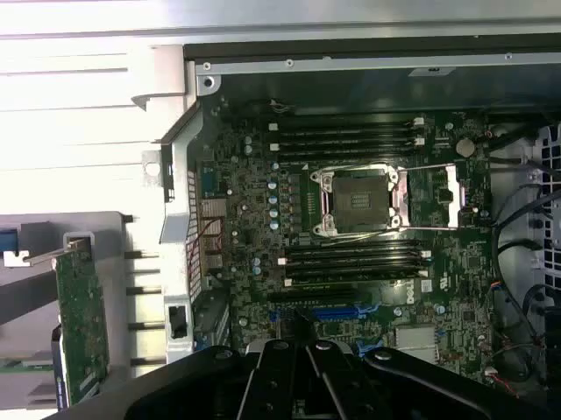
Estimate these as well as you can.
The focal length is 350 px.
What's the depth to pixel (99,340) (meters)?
0.343 m.
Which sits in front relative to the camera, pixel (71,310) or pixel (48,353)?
Pixel (71,310).
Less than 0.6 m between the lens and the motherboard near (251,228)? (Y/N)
Y.
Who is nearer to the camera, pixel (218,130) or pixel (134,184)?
Pixel (218,130).
